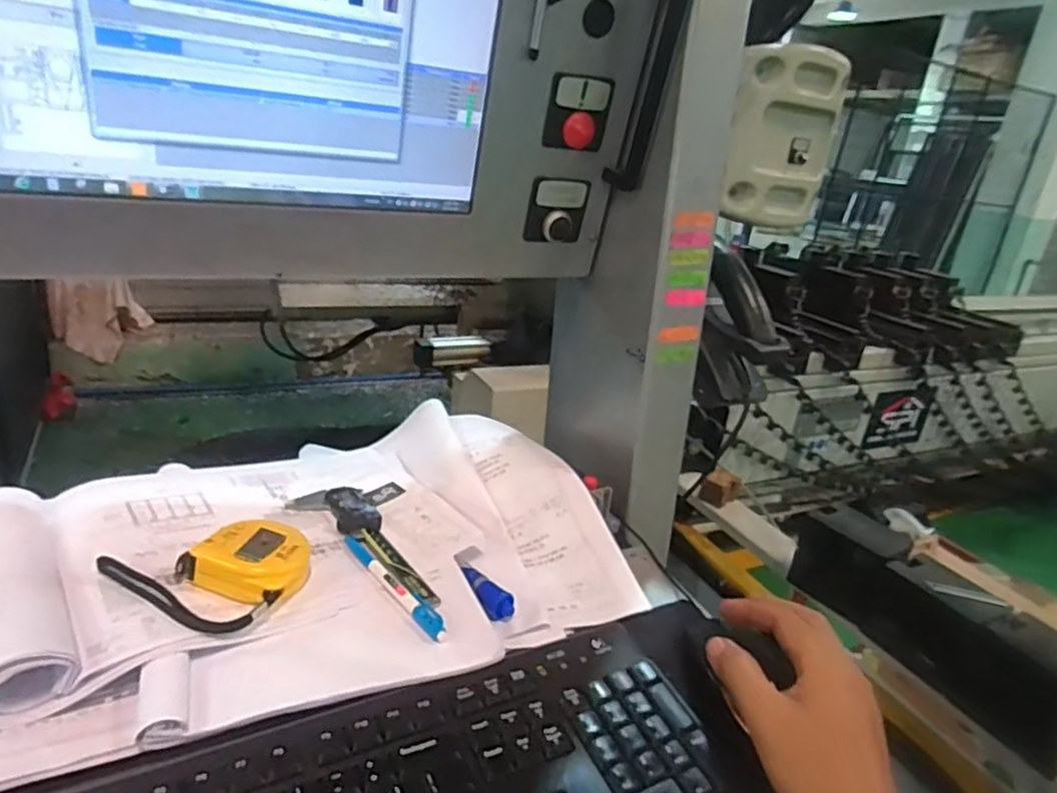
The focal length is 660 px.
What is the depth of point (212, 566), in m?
0.436
